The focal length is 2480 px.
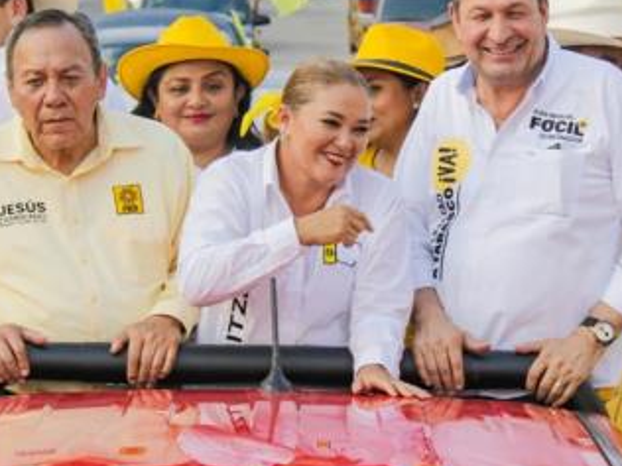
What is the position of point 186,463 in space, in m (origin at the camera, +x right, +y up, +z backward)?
(-0.19, -0.36, -3.86)

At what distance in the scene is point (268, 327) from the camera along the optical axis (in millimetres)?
5348

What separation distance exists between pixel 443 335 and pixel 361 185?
1.31ft

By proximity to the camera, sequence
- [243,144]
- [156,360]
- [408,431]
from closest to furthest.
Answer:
[408,431], [156,360], [243,144]

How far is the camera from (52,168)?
5483mm

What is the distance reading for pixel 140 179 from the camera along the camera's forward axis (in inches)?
217

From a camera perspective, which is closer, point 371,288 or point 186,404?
point 186,404

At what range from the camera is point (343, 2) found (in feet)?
213

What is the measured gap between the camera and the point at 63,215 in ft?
17.8

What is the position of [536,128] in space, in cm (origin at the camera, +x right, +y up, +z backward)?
(52, 24, -574)

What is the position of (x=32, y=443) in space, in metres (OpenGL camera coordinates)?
(-0.46, -0.34, -4.07)

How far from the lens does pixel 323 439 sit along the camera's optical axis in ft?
13.3

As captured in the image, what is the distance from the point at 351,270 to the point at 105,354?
2.06 feet

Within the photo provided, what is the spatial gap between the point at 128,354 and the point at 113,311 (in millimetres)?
394

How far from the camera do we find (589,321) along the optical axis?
18.2 ft

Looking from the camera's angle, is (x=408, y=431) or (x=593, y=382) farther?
(x=593, y=382)

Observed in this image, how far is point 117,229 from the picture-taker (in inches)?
215

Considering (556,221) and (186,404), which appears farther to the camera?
(556,221)

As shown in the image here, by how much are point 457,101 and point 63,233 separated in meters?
1.04

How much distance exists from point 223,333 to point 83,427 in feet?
3.92

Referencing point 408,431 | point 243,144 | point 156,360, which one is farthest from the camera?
point 243,144

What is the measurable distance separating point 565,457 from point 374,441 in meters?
0.32

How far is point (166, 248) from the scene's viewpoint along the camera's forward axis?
18.0 feet
